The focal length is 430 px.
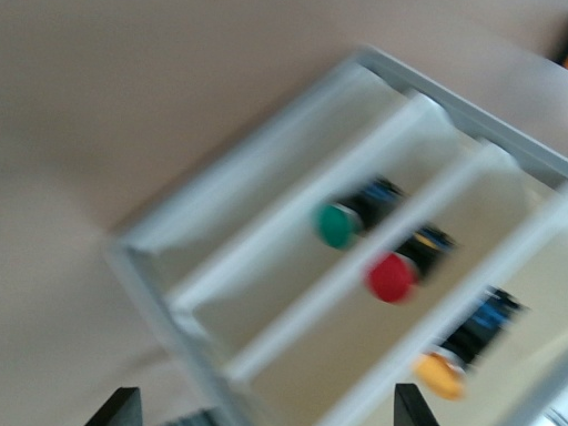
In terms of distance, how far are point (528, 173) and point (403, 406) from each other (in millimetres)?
243

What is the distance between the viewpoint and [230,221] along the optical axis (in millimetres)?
368

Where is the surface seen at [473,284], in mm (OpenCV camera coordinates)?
(121, 46, 269)

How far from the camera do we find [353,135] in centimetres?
37.0

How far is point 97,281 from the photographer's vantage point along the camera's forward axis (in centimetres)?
37.6

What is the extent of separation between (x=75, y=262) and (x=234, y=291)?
0.13 metres

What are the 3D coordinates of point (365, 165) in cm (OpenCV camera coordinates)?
(6.6, -3.8, 34.6)

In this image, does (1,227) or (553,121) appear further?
(553,121)

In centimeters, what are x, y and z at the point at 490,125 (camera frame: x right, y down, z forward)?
(15.5, -6.5, 31.9)

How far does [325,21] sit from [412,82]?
8.6 cm

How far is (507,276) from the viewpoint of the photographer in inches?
11.49

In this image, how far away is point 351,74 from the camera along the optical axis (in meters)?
0.39

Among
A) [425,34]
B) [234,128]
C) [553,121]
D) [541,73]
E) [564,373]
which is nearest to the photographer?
[564,373]

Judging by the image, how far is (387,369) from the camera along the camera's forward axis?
253 millimetres

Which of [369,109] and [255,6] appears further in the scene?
[369,109]

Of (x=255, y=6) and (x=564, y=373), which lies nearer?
(x=564, y=373)

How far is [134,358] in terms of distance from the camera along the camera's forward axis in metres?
0.48

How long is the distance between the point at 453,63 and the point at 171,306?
1.365 feet

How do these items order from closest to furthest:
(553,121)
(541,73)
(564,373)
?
(564,373) < (541,73) < (553,121)

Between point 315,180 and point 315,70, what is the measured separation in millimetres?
109

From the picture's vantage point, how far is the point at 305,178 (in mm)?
369

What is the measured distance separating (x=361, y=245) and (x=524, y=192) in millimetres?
127

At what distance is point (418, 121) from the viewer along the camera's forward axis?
0.35m
